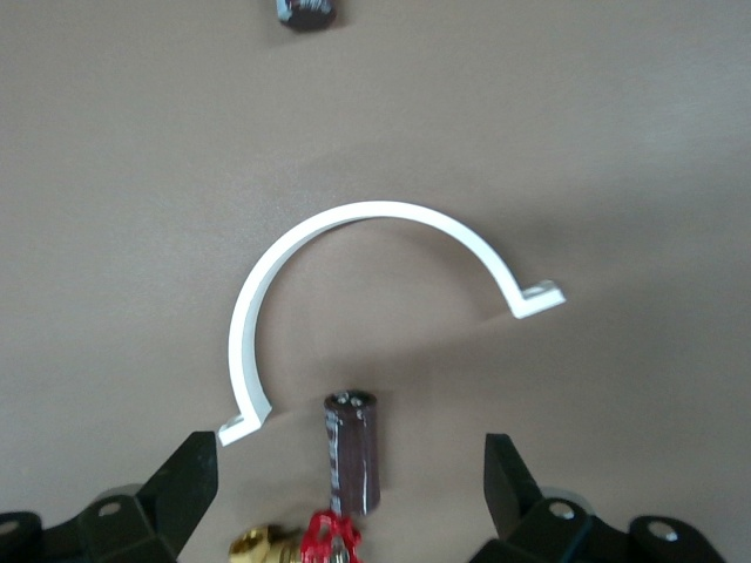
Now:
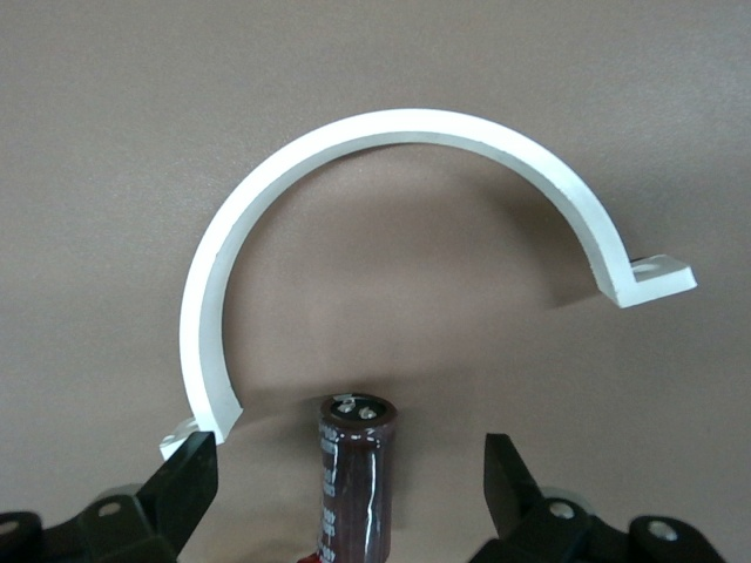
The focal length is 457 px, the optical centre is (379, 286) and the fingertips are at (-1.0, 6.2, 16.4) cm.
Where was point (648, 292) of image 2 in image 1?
[533, 307]
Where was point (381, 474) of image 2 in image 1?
[369, 443]
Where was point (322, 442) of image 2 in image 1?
[326, 424]
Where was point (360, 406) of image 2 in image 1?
[352, 398]
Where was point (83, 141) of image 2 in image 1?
[157, 230]
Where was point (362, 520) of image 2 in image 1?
[357, 475]
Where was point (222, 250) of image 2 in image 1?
[253, 299]
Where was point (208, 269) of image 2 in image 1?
[245, 312]
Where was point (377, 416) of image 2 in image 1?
[363, 404]
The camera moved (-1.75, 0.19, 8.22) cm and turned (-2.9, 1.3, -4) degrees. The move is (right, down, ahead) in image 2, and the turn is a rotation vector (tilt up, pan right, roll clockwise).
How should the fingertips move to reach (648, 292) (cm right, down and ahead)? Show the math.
Same point in image 1: (533, 307)
Lens distortion: small
Corrected for the turn = (533, 307) rotated by (2.9, -1.3, 4) degrees = (520, 294)
Disparity in x = 520 − 648 = -128 px
Pixels from centre = 520 − 379 = 141 px
Depth = (focal length × move right − pixels from centre × move ahead) ÷ disparity = (457 × (-1.75) − 141 × 8.22) ÷ (-128) = (-799.75 − 1159.02) ÷ (-128) = -1958.77 ÷ (-128) = 15.3 cm
Right of the camera = (x − centre x) × depth ÷ focal length = (648 − 379) × 15.3 ÷ 457 = 9.0 cm
Down from the camera = (y − centre y) × depth ÷ focal length = (292 − 286) × 15.3 ÷ 457 = 0.2 cm
From the fingertips = (right, down, depth) − fingertips = (9.0, 0.2, 15.3) − (-1.0, 6.2, 16.4) = (10.0, -6.0, -1.1) cm
Is that point where the fingertips would close? no
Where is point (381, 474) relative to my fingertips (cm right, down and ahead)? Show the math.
Same point in image 1: (369, 443)
Lens distortion: small
Corrected for the turn = (369, 443) rotated by (2.9, -1.3, 4) degrees = (349, 416)
Disparity in y = 416 − 474 = -58 px
Pixels from centre = 416 − 286 = 130 px
Depth = (focal length × move down − pixels from centre × move ahead) ÷ disparity = (457 × 0.19 − 130 × 8.22) ÷ (-58) = (86.83 − 1068.6) ÷ (-58) = -981.77 ÷ (-58) = 16.9 cm
Right of the camera = (x − centre x) × depth ÷ focal length = (381 − 379) × 16.9 ÷ 457 = 0.1 cm
Down from the camera = (y − centre y) × depth ÷ focal length = (474 − 286) × 16.9 ÷ 457 = 7.0 cm
From the fingertips = (right, down, depth) − fingertips = (0.1, 7.0, 16.9) − (-1.0, 6.2, 16.4) = (1.1, 0.8, 0.5) cm
Is that point where the fingertips would close? yes
